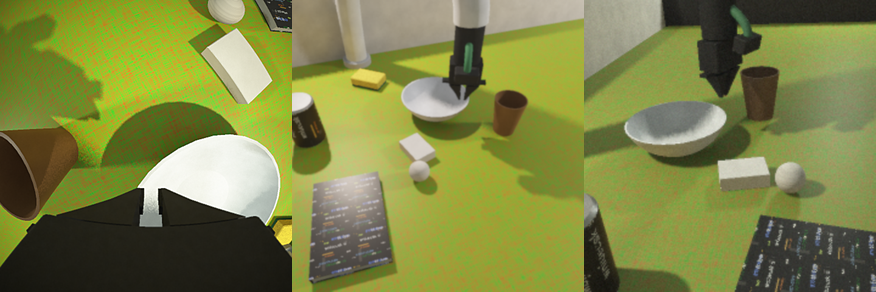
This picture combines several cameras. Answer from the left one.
the bowl located at (217, 177) depth estimate: 175 millimeters
the surface at (245, 62) depth from viewpoint: 123 millimeters
depth to the cup located at (39, 160): 94 millimeters
closer one (the ball located at (227, 10), the sponge located at (286, 228)): the ball
the surface at (7, 117) camera depth: 168 millimeters
